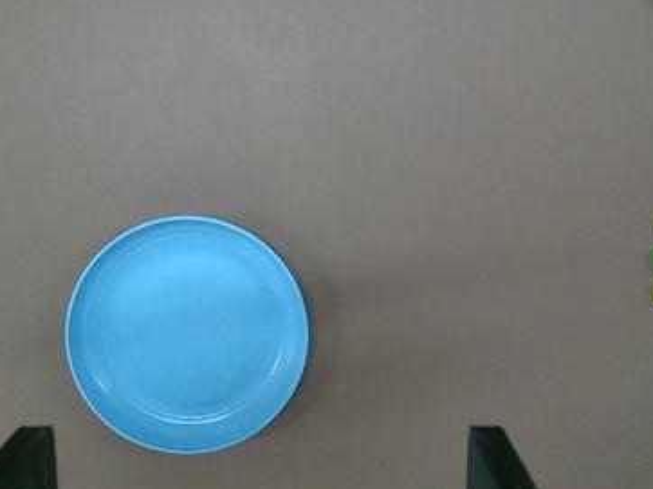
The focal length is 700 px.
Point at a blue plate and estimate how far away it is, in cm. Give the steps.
Pixel: (188, 313)
Opposite edges: (67, 335), (307, 335)
Size in the image = 307 − 67 = 240 px
True size ≈ 19.7 cm
Distance from the camera = focal length × true size / size in the image = 700 × 19.7 / 240 = 57.5 cm
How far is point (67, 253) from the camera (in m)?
0.589
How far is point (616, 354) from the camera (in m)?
0.615
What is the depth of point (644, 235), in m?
0.611
